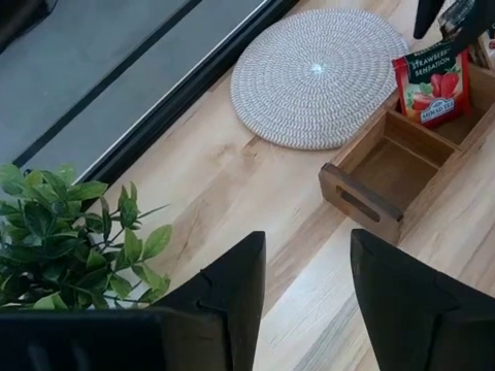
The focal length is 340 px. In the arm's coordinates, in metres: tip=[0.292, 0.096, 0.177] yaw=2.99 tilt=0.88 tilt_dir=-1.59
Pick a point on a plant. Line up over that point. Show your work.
Plant: pixel (46, 258)
Going straight down, the gripper lands at: (330, 325)
Offset right in the picture ≈ -0.176 m
Offset up in the picture ≈ 0.030 m
Picture right, in the arm's axes = (cos(yaw), sin(yaw)) = (cos(2.99), sin(2.99)) = (-0.989, 0.151)
Picture up, in the arm's axes = (-sin(yaw), cos(yaw)) = (-0.151, -0.989)
Move = offset right × picture right + offset up × picture up = -0.176 × (-0.989, 0.151) + 0.030 × (-0.151, -0.989) = (0.170, -0.056) m
Goal = tip + move = (0.292, 0.096) + (0.170, -0.056) = (0.462, 0.040) m
Distance to move = √(0.170² + (-0.056)²) = 0.179 m
Lined up already (within 0.02 m)? 0.179 ≥ 0.02, so no
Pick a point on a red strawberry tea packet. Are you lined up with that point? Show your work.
Red strawberry tea packet: pixel (432, 71)
Going straight down, the gripper lands at: (330, 325)
Offset right in the picture ≈ 0.101 m
Offset up in the picture ≈ 0.181 m
Picture right, in the arm's axes = (cos(yaw), sin(yaw)) = (cos(2.99), sin(2.99)) = (-0.989, 0.151)
Picture up, in the arm's axes = (-sin(yaw), cos(yaw)) = (-0.151, -0.989)
Move = offset right × picture right + offset up × picture up = 0.101 × (-0.989, 0.151) + 0.181 × (-0.151, -0.989) = (-0.127, -0.164) m
Goal = tip + move = (0.292, 0.096) + (-0.127, -0.164) = (0.165, -0.068) m
Distance to move = √((-0.127)² + (-0.164)²) = 0.207 m
Lined up (within 0.02 m)? 0.207 ≥ 0.02, so no
